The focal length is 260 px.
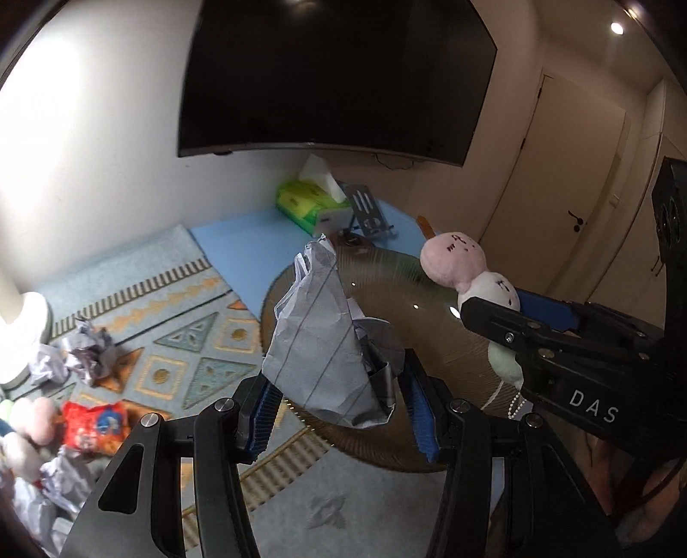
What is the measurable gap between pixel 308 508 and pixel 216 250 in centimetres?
35.0

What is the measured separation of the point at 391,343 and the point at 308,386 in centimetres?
3.9

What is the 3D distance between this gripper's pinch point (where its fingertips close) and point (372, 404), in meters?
0.046

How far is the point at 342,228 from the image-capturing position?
19.06 inches

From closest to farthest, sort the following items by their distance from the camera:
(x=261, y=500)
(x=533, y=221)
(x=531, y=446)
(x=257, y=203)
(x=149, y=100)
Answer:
(x=531, y=446), (x=261, y=500), (x=149, y=100), (x=257, y=203), (x=533, y=221)

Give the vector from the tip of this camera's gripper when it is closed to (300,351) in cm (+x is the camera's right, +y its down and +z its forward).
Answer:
(-1.3, -1.3, -4.3)

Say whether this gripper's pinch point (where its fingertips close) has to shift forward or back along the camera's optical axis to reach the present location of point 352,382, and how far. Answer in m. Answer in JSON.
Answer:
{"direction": "back", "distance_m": 0.046}

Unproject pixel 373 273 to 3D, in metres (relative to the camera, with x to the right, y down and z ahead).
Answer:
(0.039, -0.015, 0.315)

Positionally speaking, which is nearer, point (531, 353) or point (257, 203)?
point (531, 353)

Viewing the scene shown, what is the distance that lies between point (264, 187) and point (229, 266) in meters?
0.197

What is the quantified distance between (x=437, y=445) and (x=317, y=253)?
0.076 m

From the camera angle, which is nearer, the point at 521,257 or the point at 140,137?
the point at 140,137

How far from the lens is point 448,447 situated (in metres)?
0.063

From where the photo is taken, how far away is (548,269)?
1.697 meters

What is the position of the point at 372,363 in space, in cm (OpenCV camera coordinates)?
(1.2, 3.0, 9.8)

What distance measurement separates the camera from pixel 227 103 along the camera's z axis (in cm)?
22.4

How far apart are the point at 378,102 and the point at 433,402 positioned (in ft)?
1.546

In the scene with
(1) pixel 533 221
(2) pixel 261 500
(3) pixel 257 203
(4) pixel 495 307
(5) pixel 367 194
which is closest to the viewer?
(4) pixel 495 307

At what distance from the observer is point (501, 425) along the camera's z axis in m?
0.067

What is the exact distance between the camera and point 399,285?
0.323 meters

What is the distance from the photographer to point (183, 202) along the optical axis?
354 millimetres

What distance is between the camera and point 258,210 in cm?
48.3

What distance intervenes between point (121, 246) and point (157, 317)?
6.65 inches

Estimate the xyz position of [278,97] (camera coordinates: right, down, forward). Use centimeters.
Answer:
(-7.8, -23.6, 26.1)

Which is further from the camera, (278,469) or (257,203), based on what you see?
(257,203)

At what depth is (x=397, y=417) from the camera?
8.06 inches

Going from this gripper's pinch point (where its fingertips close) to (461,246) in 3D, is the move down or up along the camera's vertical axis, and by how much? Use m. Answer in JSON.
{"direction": "up", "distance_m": 0.060}
